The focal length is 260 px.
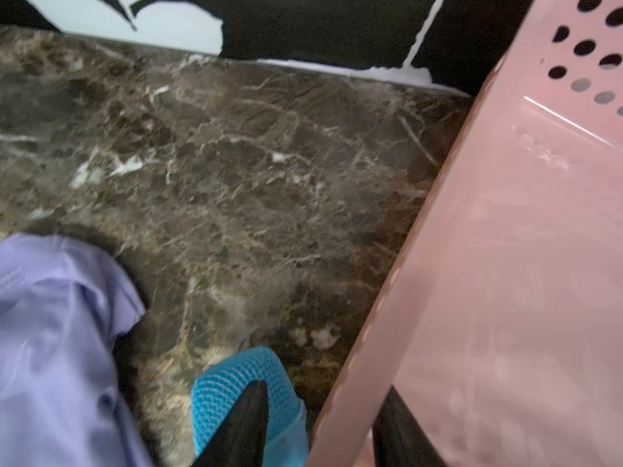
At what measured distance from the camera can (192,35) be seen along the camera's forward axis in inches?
7.78

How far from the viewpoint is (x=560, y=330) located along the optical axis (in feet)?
0.486

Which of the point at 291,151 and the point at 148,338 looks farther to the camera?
the point at 291,151

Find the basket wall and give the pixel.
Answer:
(472,282)

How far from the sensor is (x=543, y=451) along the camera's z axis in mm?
135

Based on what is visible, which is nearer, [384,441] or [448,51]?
[384,441]

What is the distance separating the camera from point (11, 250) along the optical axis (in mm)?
149

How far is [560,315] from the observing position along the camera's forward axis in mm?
150

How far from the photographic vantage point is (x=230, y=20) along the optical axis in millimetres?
187

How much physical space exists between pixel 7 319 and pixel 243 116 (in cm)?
16.8

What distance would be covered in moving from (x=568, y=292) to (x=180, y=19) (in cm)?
30.2

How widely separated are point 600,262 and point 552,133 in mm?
81

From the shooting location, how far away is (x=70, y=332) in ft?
0.433

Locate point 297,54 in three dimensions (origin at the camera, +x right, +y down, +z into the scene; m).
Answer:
(-0.010, -0.123, 0.198)

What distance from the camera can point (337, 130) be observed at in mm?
181

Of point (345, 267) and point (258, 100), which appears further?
point (258, 100)

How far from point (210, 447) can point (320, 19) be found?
0.217 meters

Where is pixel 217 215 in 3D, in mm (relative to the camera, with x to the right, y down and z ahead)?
(-58, -10, 164)
